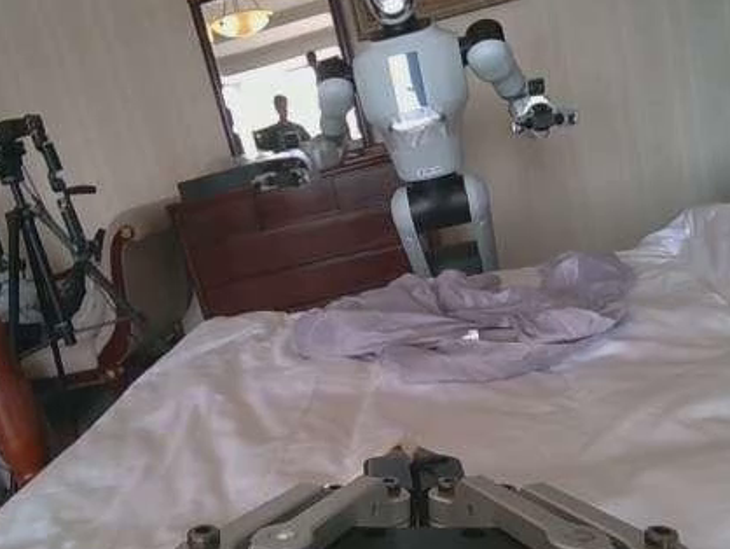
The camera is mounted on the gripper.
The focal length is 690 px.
As seen in the photo, which lies farther from the camera: the spot at (168, 259) or the spot at (343, 406)?
(A) the spot at (168, 259)
(B) the spot at (343, 406)
(A)
Say whether the spot at (432, 357) is located less than 3 m from the camera that shot this.
(A) Yes
(B) No
(A)
what's the gap in depth from the spot at (695, 242) to the spot at (727, 13)
(A) 3.23 m
(B) 1.76 m
(B)
Along the viewing direction, how far away is the spot at (638, 177)?
(A) 1.03 m
(B) 3.34 m
(C) 1.85 m
(B)
Give the depth of the spot at (93, 163) relative to the camera.
(A) 2.38 m
(B) 3.64 m
(B)
